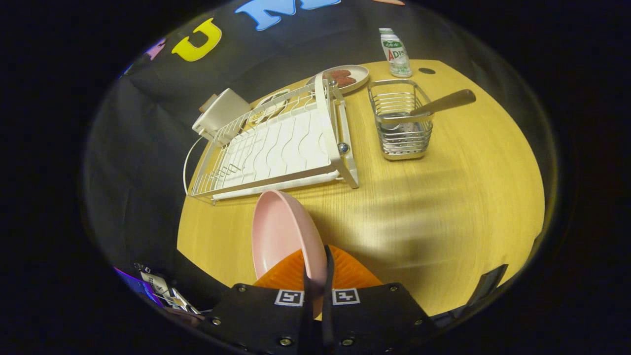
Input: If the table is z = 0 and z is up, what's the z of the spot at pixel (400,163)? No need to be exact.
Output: It's 0cm up.
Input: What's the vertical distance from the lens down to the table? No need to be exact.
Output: It's 21cm up.
